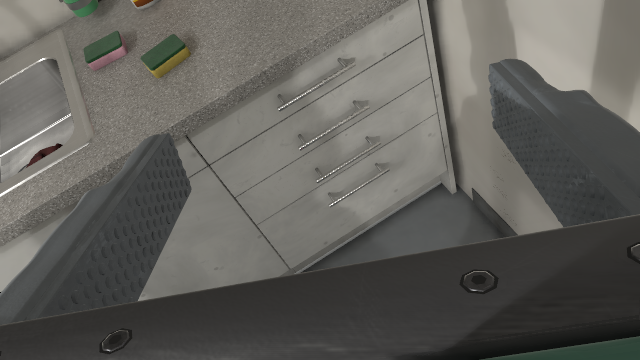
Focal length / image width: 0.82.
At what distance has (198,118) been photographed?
1.074 m

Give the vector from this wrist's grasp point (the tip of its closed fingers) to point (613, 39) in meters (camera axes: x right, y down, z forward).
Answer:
(0.424, -0.187, 0.581)

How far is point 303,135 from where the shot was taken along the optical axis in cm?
130.3

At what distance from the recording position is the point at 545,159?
5.09 inches

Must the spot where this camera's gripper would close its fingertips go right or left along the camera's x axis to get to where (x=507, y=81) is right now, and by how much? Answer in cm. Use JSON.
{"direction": "right", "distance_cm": 5.2}

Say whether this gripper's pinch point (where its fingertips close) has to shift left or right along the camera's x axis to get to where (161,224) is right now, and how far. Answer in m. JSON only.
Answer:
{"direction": "left", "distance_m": 0.053}

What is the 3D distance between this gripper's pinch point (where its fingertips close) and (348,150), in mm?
1238

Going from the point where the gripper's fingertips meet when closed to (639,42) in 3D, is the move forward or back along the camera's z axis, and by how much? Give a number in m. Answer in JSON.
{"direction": "forward", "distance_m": 0.539}

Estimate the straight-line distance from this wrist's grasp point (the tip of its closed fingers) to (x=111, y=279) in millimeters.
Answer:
88

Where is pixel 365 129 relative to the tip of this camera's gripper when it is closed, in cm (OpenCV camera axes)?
(11.7, -11.7, 121.0)

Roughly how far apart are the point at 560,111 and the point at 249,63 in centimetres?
101.5

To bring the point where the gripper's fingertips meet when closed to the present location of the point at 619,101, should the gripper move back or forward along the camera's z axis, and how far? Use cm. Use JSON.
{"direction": "forward", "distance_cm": 64.5}

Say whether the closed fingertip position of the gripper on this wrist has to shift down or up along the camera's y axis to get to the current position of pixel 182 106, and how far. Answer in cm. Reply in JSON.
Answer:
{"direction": "up", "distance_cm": 13.4}

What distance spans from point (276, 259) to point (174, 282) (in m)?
0.311

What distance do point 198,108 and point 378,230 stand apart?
950mm

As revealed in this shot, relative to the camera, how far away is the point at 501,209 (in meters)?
1.590

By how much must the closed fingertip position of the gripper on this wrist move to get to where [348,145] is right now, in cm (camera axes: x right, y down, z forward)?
(7.3, -7.5, 122.1)

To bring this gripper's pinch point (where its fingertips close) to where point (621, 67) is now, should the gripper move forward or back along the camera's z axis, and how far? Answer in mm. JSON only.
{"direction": "forward", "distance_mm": 599}

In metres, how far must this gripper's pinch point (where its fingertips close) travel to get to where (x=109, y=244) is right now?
0.084

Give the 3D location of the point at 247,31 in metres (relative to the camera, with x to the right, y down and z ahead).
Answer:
(-0.160, -0.328, 1.162)
